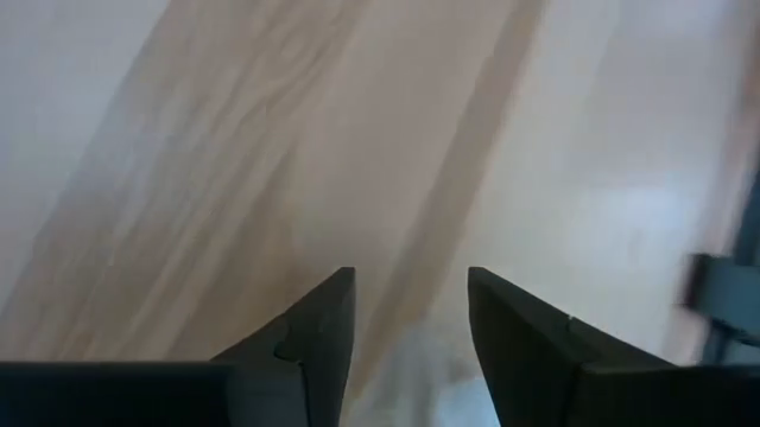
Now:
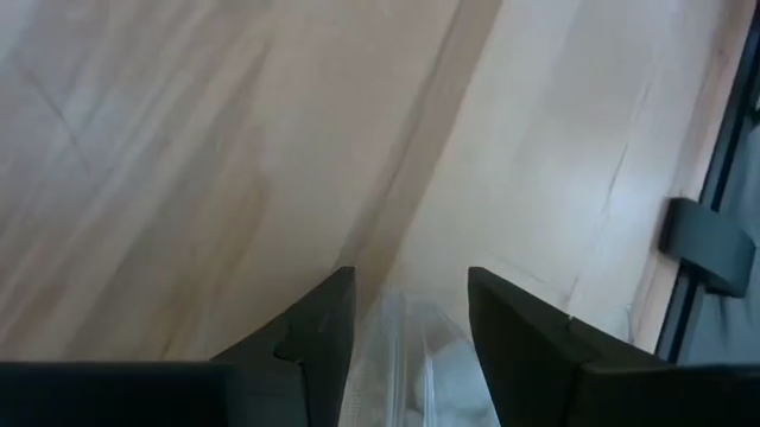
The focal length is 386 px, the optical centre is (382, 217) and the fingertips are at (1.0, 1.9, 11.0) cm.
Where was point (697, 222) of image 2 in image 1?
[728, 276]
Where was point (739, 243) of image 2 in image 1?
out of view
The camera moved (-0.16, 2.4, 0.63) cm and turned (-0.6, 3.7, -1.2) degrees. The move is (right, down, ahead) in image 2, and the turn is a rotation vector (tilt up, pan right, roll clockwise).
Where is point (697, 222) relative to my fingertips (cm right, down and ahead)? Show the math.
Same point in image 1: (728, 276)
Lens distortion: small
Without the rotation = (728, 276) rotated by (0.6, -3.7, 1.2) degrees = (684, 275)
Disparity in y = 275 − 222 = 53 px
Pixels from centre = 275 − 217 = 58 px
Depth = (focal length × move down − pixels from centre × move ahead) ÷ disparity = (386 × 2.4 − 58 × 0.63) ÷ 53 = (926.4 − 36.54) ÷ 53 = 889.86 ÷ 53 = 16.8 cm
Right of the camera ≈ 13.9 cm
Down from the camera ≈ 0.2 cm
Offset = (right, down, depth) − fingertips = (13.9, 0.2, 16.8) − (1.0, 1.9, 11.0) = (12.9, -1.7, 5.8) cm
Would closing now pinch that exact spot? no
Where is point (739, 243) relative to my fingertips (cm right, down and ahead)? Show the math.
Same point in image 1: out of view, so can't triangulate
Estimated depth ≈ 16.8 cm
Right of the camera ≈ 15.8 cm
Down from the camera ≈ 1.2 cm
Offset = (right, down, depth) − fingertips = (15.8, 1.2, 16.8) − (1.0, 1.9, 11.0) = (14.8, -0.7, 5.8) cm
Would closing now pinch that exact spot? no
